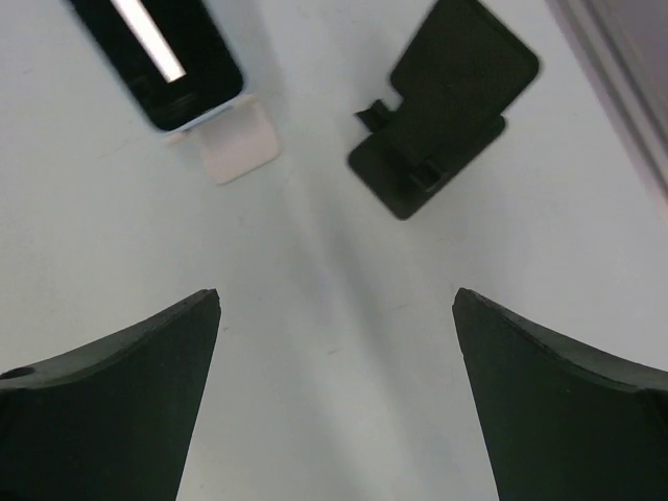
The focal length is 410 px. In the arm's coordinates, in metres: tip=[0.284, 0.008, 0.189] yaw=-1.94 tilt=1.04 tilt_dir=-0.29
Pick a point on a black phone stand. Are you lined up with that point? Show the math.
Black phone stand: at (462, 68)
Going straight down, the gripper lands at: (367, 308)
Gap right in the image ≈ 0.060 m
Gap up in the image ≈ 0.125 m
Image right, in the arm's axes = (cos(yaw), sin(yaw)) = (cos(-1.94), sin(-1.94)) = (-0.361, -0.933)
Image up, in the arm's axes = (-sin(yaw), cos(yaw)) = (0.933, -0.361)
Move = gap right × image right + gap up × image up = 0.060 × (-0.361, -0.933) + 0.125 × (0.933, -0.361) = (0.095, -0.101) m
New position = tip + move = (0.284, 0.008) + (0.095, -0.101) = (0.379, -0.093) m
Distance to move = √(0.095² + (-0.101)²) = 0.139 m
Lined up (within 0.02 m)? 0.139 ≥ 0.02, so no
